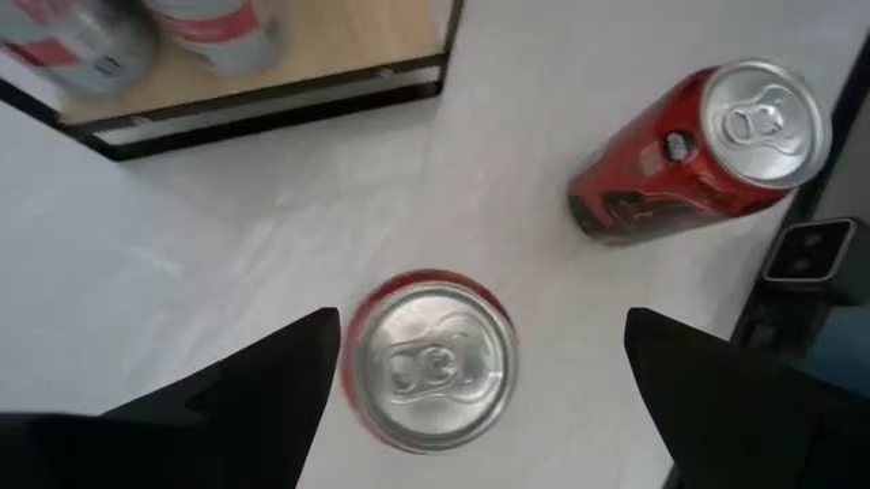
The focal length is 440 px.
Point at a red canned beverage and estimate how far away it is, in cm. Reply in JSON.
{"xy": [708, 158], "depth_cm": 16.5}
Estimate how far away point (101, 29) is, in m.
0.182
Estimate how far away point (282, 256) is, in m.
0.258
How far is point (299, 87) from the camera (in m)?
0.232
